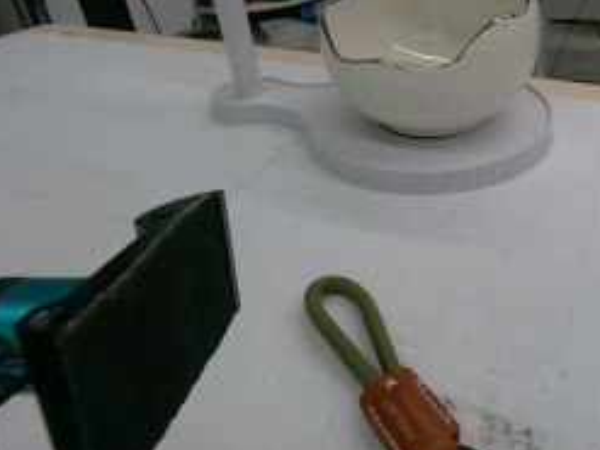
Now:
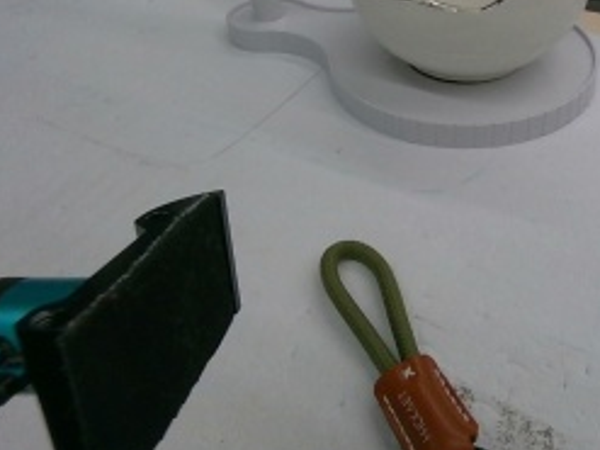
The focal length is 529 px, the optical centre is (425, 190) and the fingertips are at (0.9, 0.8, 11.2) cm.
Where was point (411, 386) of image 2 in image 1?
[394, 394]
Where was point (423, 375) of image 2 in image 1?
[406, 384]
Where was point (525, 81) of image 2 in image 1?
[488, 134]
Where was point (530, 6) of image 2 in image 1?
[485, 63]
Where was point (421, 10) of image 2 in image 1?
[389, 71]
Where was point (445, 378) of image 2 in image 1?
[427, 387]
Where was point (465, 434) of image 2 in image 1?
[447, 433]
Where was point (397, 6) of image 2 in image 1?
[367, 69]
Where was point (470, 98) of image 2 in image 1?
[438, 150]
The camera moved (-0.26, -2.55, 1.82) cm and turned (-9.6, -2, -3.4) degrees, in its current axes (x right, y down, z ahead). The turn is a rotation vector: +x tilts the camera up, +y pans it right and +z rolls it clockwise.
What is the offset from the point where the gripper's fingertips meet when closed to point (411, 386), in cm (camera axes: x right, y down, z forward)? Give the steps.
In image 1: (394, 394)
Lens distortion: small
Without the rotation = (394, 394) rotated by (9.6, 2, 3.4) degrees = (405, 296)
Parallax in y = 296 - 386 = -90 px
Pixels from centre = 296 - 190 = 106 px
Depth = (focal length * move down - pixels from centre * move ahead) / parallax = (529 * (-2.55) - 106 * 1.82) / (-90) = (-1348.95 - 192.92) / (-90) = -1541.87 / (-90) = 17.1 cm
Right of the camera = (x - centre x) * depth / focal length = (411 - 425) * 17.1 / 529 = -0.5 cm
Down from the camera = (y - centre y) * depth / focal length = (386 - 190) * 17.1 / 529 = 6.3 cm
From the fingertips = (right, down, depth) - fingertips = (-0.5, 6.3, 17.1) - (0.9, 0.8, 11.2) = (-1.4, 5.5, 5.9) cm
Between the fingers? no
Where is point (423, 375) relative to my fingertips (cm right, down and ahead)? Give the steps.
In image 1: (406, 384)
Lens distortion: small
Without the rotation = (406, 384) rotated by (9.6, 2, 3.4) degrees = (417, 287)
Parallax in y = 287 - 375 = -88 px
Pixels from centre = 287 - 190 = 97 px
Depth = (focal length * move down - pixels from centre * move ahead) / parallax = (529 * (-2.55) - 97 * 1.82) / (-88) = (-1348.95 - 176.54) / (-88) = -1525.49 / (-88) = 17.3 cm
Right of the camera = (x - centre x) * depth / focal length = (423 - 425) * 17.3 / 529 = -0.1 cm
Down from the camera = (y - centre y) * depth / focal length = (375 - 190) * 17.3 / 529 = 6.1 cm
From the fingertips = (right, down, depth) - fingertips = (-0.1, 6.1, 17.3) - (0.9, 0.8, 11.2) = (-1.0, 5.3, 6.1) cm
Between the fingers? no
